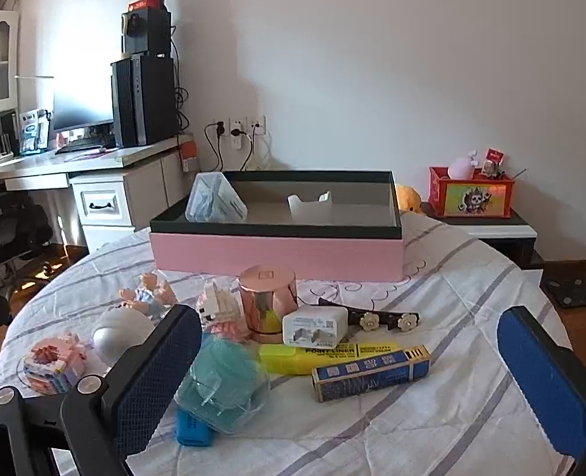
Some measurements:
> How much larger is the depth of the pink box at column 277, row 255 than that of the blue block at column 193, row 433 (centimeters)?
17.7 cm
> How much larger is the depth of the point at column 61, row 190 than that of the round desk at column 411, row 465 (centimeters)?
179.4 cm
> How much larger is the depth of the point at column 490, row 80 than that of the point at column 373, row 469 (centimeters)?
107.5 cm
